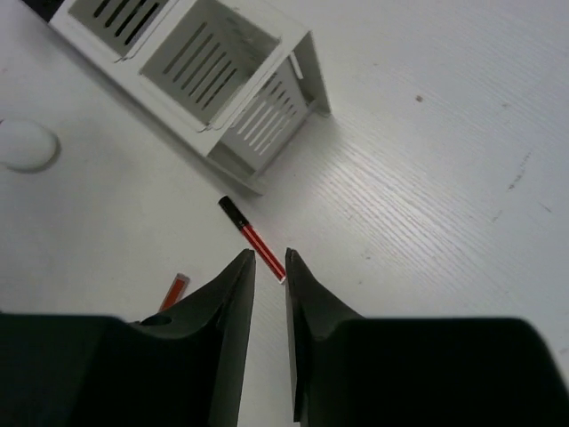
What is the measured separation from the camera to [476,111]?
0.312 meters

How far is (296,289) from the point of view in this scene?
0.099 meters

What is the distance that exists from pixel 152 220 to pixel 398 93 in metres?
0.284

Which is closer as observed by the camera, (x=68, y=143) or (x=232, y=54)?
(x=232, y=54)

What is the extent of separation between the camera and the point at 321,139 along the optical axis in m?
0.344

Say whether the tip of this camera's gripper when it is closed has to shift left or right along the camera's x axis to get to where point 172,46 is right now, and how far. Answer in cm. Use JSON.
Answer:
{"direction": "left", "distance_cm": 7.7}

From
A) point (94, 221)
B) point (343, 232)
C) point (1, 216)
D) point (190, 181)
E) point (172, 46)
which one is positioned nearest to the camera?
point (172, 46)

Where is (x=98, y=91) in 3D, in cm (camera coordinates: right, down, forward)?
(-22.8, -15.6, 42.1)

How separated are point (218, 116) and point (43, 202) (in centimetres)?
25.3

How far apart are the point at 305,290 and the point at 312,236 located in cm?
23.7

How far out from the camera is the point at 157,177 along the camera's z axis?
0.384m

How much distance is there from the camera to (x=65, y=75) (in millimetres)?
437

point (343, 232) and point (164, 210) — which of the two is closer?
point (343, 232)

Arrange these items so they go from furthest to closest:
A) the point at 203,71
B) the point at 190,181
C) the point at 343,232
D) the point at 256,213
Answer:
the point at 190,181, the point at 256,213, the point at 343,232, the point at 203,71

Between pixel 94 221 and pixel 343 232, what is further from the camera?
pixel 94 221

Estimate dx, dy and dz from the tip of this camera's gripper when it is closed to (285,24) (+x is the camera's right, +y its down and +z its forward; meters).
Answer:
(0.007, -0.143, 0.075)

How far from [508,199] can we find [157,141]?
0.355 metres

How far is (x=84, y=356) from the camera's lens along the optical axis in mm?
32

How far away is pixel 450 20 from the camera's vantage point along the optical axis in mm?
327

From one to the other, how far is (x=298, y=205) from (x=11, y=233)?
364 mm

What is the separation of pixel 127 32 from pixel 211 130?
178 mm

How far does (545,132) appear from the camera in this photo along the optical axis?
0.296 meters

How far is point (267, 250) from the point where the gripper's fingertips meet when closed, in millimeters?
187

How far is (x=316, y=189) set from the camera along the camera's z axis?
1.110 feet

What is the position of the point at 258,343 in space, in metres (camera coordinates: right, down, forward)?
(-0.025, 0.120, 0.333)

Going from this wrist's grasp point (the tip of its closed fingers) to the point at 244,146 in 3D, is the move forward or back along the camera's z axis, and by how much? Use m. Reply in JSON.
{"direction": "forward", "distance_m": 0.128}

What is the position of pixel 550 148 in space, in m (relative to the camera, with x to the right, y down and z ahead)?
(0.227, -0.060, 0.294)
